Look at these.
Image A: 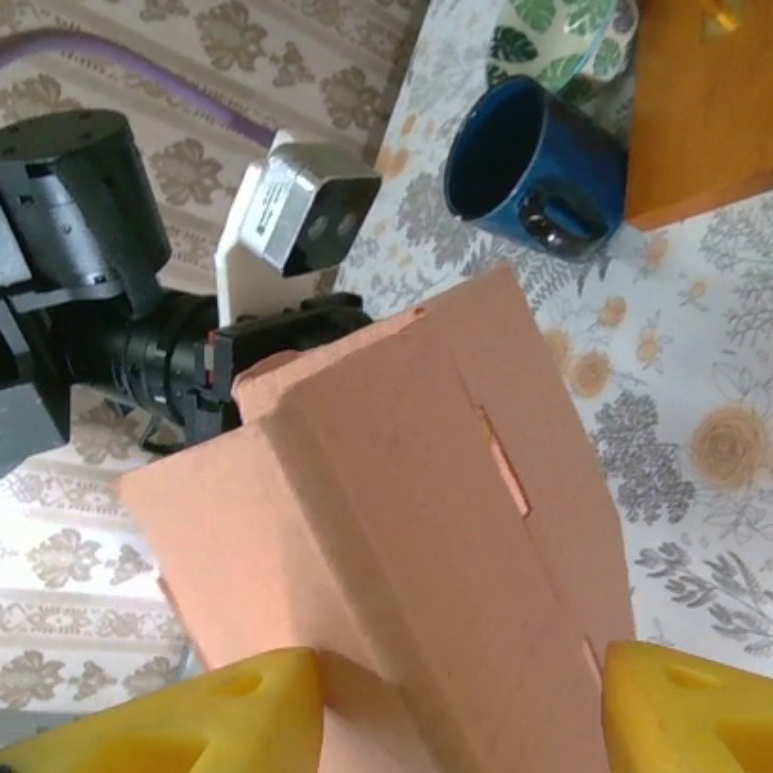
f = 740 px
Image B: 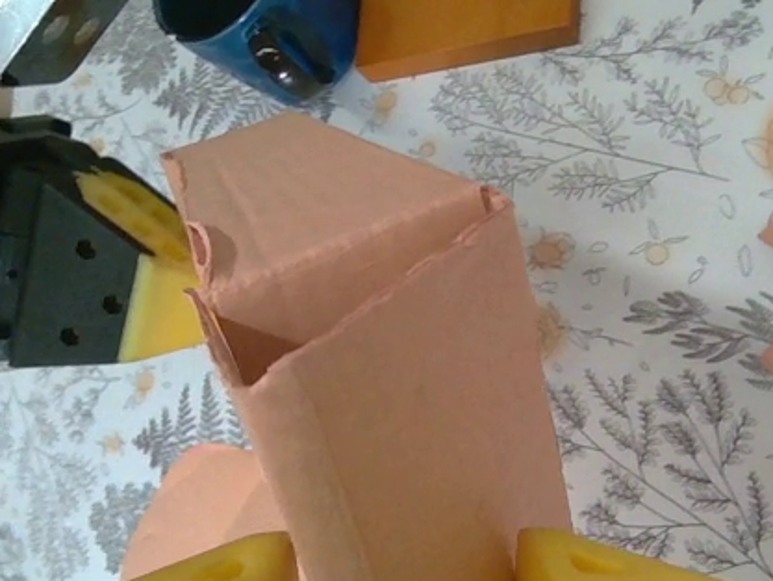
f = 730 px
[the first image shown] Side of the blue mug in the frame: right.
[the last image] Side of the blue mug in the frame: left.
